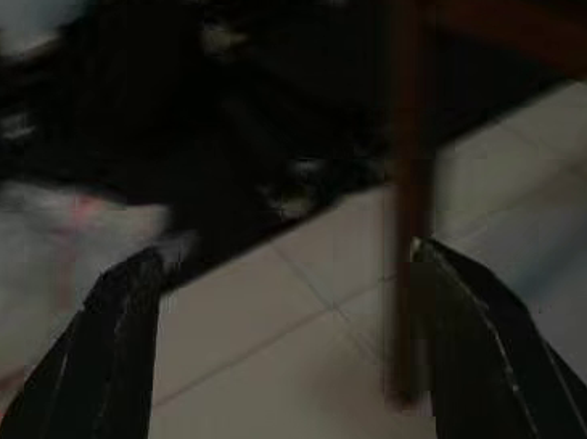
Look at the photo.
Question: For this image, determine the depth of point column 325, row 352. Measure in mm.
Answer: 994 millimetres

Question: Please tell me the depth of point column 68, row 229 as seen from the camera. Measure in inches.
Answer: 45.4 inches

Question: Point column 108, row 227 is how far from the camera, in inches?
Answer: 47.3 inches

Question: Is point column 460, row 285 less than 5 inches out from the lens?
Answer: Yep

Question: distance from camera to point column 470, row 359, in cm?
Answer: 9.0 centimetres

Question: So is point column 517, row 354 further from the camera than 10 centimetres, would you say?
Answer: Nope

